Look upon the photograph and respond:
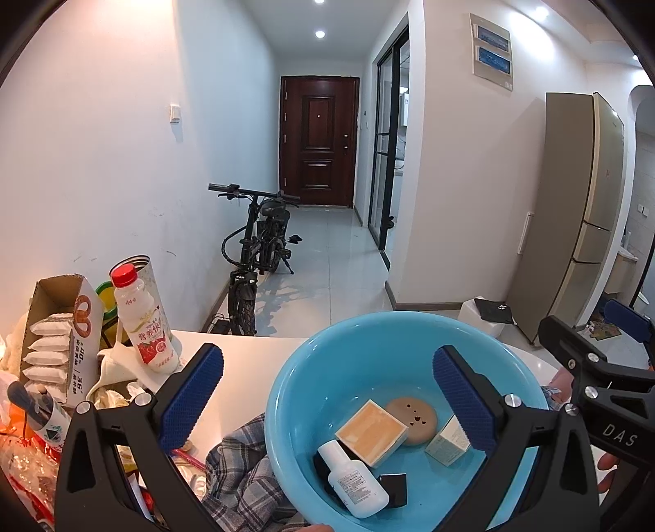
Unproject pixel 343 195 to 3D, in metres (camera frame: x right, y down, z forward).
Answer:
(0.274, -1.216, 3.820)

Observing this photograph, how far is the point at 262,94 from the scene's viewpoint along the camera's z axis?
7.190 feet

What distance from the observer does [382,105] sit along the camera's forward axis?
224.3 centimetres

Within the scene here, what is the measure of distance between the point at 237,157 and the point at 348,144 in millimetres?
2143

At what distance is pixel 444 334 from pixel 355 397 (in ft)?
0.492

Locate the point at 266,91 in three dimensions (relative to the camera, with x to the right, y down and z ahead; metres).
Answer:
(-0.701, -2.147, 2.335)

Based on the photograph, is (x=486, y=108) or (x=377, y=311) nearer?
(x=486, y=108)

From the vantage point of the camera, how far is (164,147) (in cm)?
85.6

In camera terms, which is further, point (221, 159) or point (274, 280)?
point (274, 280)

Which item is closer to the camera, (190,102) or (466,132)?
(190,102)

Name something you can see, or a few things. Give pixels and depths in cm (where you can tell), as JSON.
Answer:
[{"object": "white bottle", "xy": [354, 479]}, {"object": "blue basin", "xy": [295, 368], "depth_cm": 24.4}]

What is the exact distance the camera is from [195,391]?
8.0cm

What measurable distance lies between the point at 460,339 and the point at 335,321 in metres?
1.308

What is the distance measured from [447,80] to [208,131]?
1.437m

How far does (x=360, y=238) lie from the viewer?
113.22 inches

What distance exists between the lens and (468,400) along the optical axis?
7.4 cm

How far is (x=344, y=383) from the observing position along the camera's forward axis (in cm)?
30.5

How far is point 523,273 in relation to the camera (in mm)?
1425
